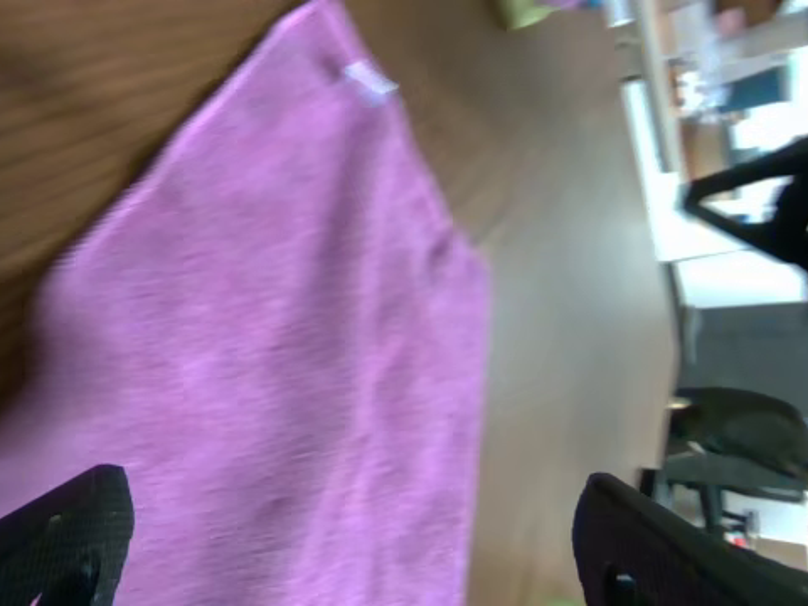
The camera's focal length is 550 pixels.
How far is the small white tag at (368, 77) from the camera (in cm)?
25.7
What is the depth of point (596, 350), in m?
0.55
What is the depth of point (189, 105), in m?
0.19
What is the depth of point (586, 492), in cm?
9.2
